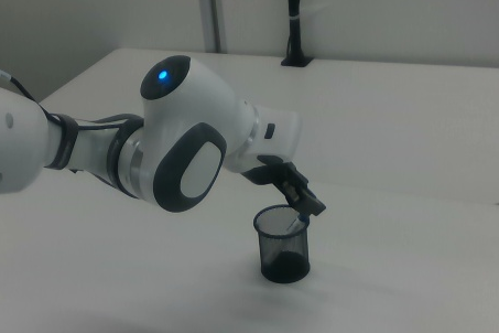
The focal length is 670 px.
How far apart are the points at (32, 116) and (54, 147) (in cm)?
14.3
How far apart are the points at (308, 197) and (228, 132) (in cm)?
17.1
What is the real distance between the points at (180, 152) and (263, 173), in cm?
16.9
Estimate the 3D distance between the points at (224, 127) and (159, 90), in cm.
9.5
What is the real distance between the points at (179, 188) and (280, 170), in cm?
18.8
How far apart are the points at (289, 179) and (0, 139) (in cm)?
43.5
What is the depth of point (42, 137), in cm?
65.0
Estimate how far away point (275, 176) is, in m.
0.909
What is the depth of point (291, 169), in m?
0.940
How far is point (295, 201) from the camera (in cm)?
91.2
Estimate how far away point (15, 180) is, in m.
0.642
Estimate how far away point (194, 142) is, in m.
0.774
